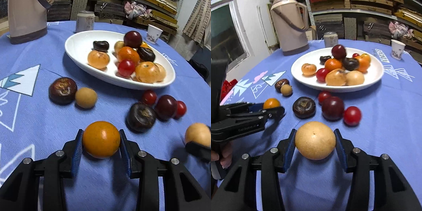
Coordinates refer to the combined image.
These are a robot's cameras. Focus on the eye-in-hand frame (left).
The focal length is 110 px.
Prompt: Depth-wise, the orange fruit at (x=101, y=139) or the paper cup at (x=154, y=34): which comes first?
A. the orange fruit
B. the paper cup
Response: A

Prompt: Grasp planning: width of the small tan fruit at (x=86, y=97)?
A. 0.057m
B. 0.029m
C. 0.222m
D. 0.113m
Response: B

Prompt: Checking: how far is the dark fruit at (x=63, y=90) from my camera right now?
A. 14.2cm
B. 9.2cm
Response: A

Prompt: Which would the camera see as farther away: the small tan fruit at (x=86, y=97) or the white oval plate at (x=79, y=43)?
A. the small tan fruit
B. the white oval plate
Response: B

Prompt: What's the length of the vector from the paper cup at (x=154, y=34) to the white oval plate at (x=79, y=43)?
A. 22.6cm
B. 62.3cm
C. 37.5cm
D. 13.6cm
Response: C

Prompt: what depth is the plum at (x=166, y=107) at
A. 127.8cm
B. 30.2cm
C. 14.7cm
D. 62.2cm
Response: C

